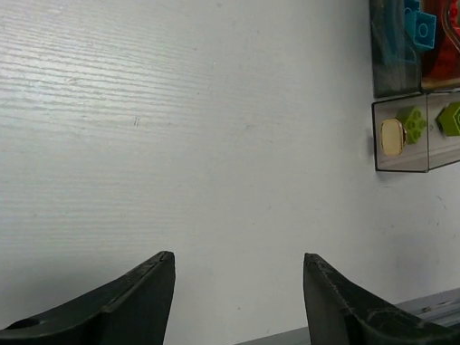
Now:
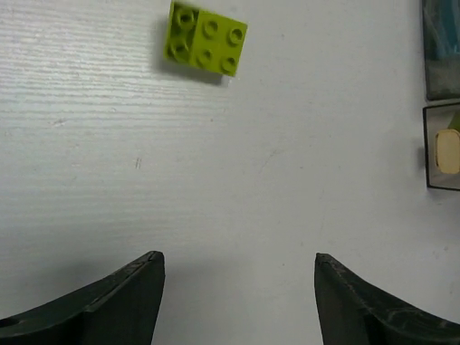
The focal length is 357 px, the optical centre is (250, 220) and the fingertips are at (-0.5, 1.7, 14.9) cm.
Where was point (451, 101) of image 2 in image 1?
[393, 97]
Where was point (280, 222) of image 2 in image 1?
[252, 185]
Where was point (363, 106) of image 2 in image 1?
[322, 96]
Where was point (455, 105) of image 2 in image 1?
[396, 101]
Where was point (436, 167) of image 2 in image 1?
[381, 151]
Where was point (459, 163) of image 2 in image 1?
[399, 147]
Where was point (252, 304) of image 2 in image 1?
[226, 256]
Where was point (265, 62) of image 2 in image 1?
[243, 52]
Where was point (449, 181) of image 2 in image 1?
[393, 165]
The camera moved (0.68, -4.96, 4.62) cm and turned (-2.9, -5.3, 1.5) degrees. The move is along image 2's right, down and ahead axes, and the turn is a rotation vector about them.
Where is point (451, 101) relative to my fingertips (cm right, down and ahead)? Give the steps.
Match in image 1: (393, 97)
Lens distortion: small
Without the rotation = (393, 97) rotated by (2.9, 5.3, -1.5) degrees = (432, 66)
Disparity in y = 66 − 101 = -35 px
Pixels from centre = 66 − 220 = -154 px
Depth = (focal length × move down − pixels from centre × move ahead) ÷ disparity = (357 × (-4.96) − (-154) × 4.62) ÷ (-35) = (-1770.72 − (-711.48)) ÷ (-35) = -1059.24 ÷ (-35) = 30.3 cm
Right of the camera ≈ 17.3 cm
Down from the camera ≈ -10.2 cm
Offset = (right, down, depth) − fingertips = (17.3, -10.2, 30.3) − (-0.5, 1.7, 14.9) = (17.8, -11.9, 15.4) cm
If I closed now, would that point be between the fingertips? no
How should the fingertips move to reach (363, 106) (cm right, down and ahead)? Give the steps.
Match in image 1: (322, 96)
Lens distortion: small
Without the rotation = (322, 96) rotated by (2.9, 5.3, -1.5) degrees = (355, 70)
Disparity in y = 70 − 106 = -36 px
Pixels from centre = 70 − 220 = -150 px
Depth = (focal length × move down − pixels from centre × move ahead) ÷ disparity = (357 × (-4.96) − (-150) × 4.62) ÷ (-36) = (-1770.72 − (-693)) ÷ (-36) = -1077.72 ÷ (-36) = 29.9 cm
Right of the camera ≈ 9.6 cm
Down from the camera ≈ -9.7 cm
Offset = (right, down, depth) − fingertips = (9.6, -9.7, 29.9) − (-0.5, 1.7, 14.9) = (10.1, -11.4, 15.0) cm
If I closed now, would that point be between the fingertips? no
